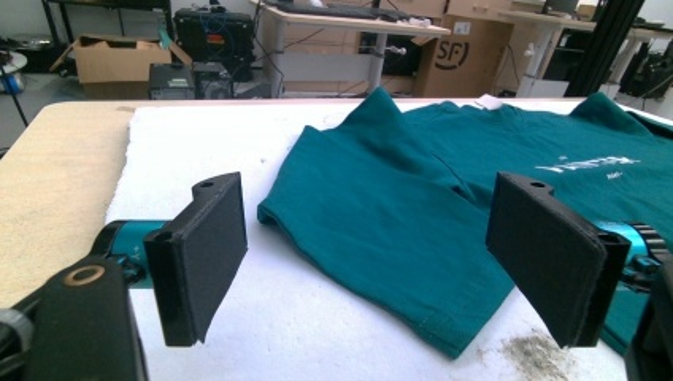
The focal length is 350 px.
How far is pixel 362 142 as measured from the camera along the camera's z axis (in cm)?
30.8

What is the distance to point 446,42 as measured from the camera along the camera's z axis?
2269mm

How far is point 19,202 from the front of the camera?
21.6 centimetres

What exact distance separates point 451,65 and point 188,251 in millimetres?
2596

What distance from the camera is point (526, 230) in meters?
0.09

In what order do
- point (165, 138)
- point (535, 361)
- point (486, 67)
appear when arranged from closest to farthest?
1. point (535, 361)
2. point (165, 138)
3. point (486, 67)

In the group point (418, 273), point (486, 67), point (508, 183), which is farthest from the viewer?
point (486, 67)

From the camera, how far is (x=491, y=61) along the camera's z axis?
234.9 centimetres

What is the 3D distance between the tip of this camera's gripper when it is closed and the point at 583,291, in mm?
61

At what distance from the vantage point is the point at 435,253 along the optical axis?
0.20 meters

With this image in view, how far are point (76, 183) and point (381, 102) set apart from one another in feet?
0.82

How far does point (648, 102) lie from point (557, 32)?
1348mm

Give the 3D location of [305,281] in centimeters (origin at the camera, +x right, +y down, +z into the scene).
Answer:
(-1.6, 4.6, 17.3)

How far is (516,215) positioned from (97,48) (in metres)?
2.11

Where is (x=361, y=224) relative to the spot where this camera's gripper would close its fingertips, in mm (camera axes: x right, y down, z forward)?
(6, 14, 100)

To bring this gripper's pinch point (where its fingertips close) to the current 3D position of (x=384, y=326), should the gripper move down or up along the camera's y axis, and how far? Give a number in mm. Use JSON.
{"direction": "down", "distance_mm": 54}

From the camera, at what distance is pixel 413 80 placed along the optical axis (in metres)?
2.59

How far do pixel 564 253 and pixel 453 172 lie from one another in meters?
0.20

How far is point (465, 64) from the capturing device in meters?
2.37

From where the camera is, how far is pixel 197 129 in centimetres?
31.3

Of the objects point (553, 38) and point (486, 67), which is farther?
point (486, 67)

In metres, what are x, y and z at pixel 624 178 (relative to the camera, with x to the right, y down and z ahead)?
(0.267, -0.011, 0.317)

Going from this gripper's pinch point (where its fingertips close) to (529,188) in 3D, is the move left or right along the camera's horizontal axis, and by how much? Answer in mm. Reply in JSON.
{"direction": "right", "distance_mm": 40}

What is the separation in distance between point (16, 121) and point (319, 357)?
6.882ft

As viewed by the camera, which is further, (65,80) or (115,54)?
(65,80)

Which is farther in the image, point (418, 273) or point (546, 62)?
point (546, 62)

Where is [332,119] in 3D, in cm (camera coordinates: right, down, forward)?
(-0.4, -7.7, 37.6)
